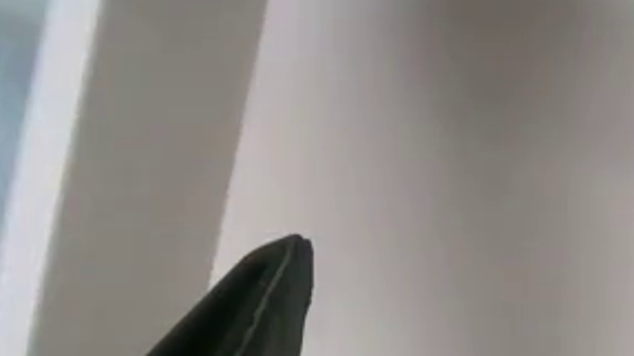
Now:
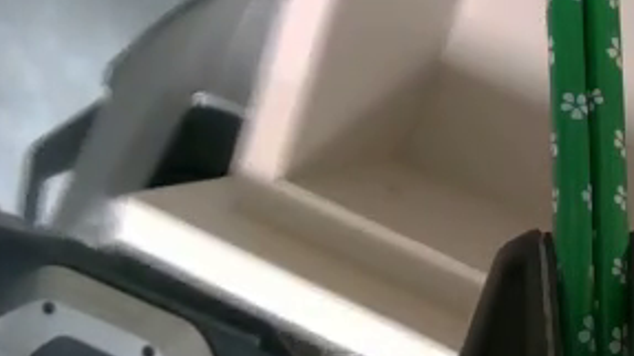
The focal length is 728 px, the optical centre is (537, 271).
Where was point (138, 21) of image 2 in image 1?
out of view
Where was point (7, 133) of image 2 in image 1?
out of view
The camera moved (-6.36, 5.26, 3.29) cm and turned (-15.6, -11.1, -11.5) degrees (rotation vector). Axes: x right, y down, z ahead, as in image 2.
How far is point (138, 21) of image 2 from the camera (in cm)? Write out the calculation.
Match in image 1: out of view, so can't triangulate
Depth ~ 79.2 cm
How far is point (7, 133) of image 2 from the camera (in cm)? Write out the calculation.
Match in image 1: out of view, so can't triangulate
Depth ~ 87.5 cm
